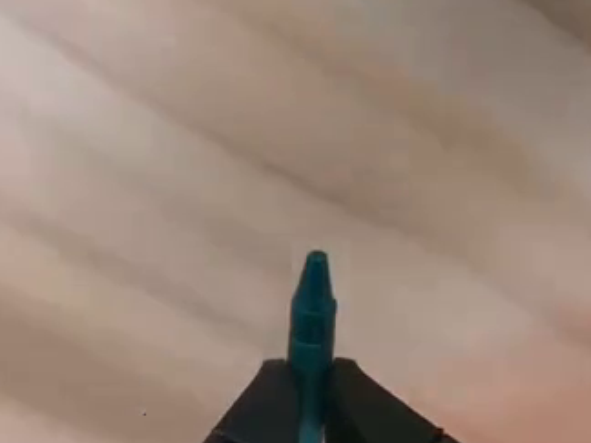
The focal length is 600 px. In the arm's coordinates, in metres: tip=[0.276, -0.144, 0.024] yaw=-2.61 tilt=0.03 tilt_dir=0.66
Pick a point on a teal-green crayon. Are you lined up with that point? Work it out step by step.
Teal-green crayon: at (311, 321)
Spot straight below the gripper: (308, 312)
Offset right in the image ~ -0.002 m
Offset up in the image ~ 0.014 m
Image right, in the arm's axes = (cos(yaw), sin(yaw)) = (cos(-2.61), sin(-2.61)) = (-0.862, -0.507)
Image up, in the arm's axes = (-sin(yaw), cos(yaw)) = (0.507, -0.862)
Move = offset right * image right + offset up * image up = -0.002 * (-0.862, -0.507) + 0.014 * (0.507, -0.862) = (0.009, -0.011) m
Goal = tip + move = (0.276, -0.144) + (0.009, -0.011) = (0.285, -0.155) m
Distance to move = sqrt(0.009**2 + (-0.011)**2) = 0.014 m
Lined up (within 0.02 m)? 0.014 < 0.02, so yes
